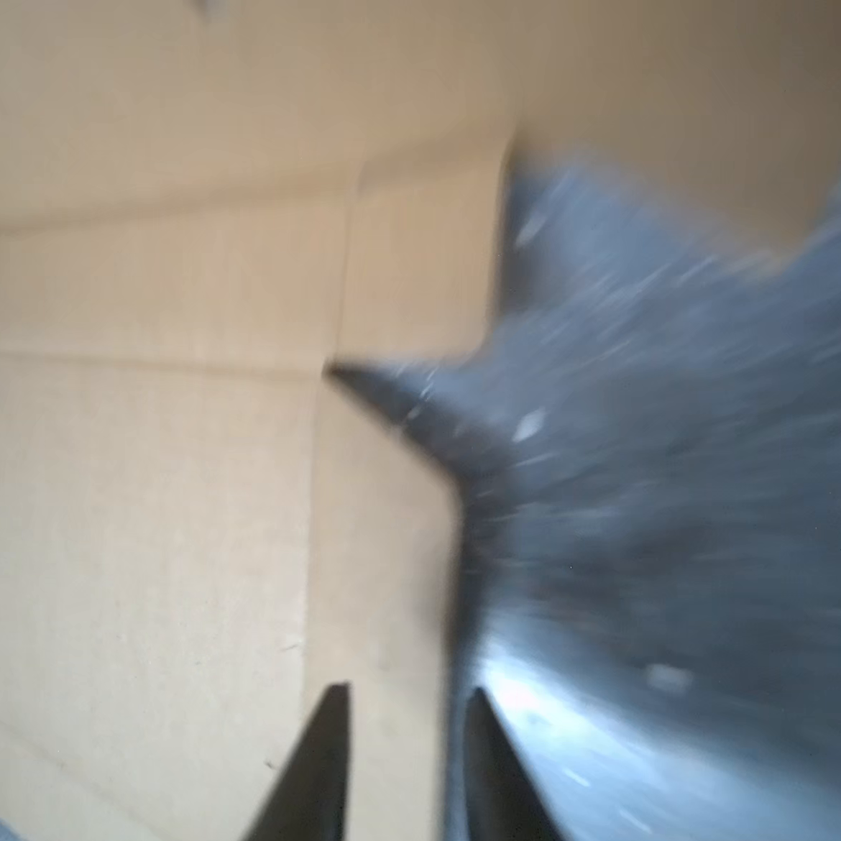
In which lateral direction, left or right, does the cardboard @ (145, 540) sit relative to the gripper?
left
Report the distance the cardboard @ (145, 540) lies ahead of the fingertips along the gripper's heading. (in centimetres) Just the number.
7.0
